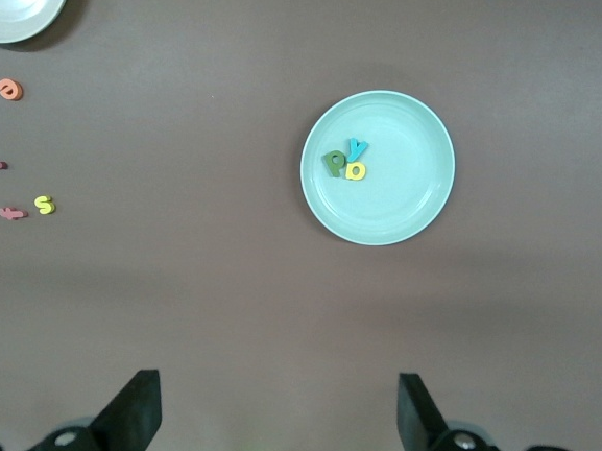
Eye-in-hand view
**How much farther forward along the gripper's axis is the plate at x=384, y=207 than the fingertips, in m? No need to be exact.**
0.40 metres

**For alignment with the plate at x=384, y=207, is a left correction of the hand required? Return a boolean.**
false

